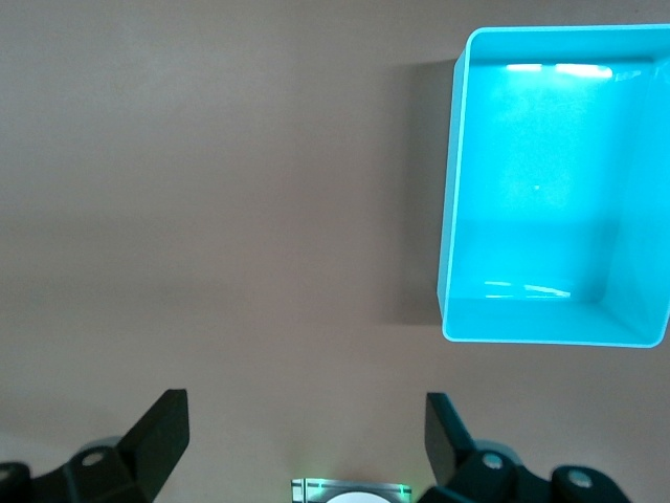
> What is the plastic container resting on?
The container is resting on a plain greyish-beige surface.
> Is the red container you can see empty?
It's empty, but it's blue, not red.
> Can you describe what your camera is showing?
I see an empty bright blue rectangular bin on a plain greyish-beige surface, with my two black gripper fingers at the bottom of the view.
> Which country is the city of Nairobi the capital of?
Nairobi is the capital of Kenya.
> Need depth of the bin at pixel 555,253 from the camera. Use inches. Reply in plain English.
The bin at pixel 555,253 is at a depth of 20.5 inches.
> What depth does the camera see the spot at pixel 191,263 at, in inches? Reply in plain English.
The range from the camera to the spot at pixel 191,263 is 22.2 inches.
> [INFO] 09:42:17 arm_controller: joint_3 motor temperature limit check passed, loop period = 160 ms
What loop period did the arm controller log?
The logged loop period was 160 ms.
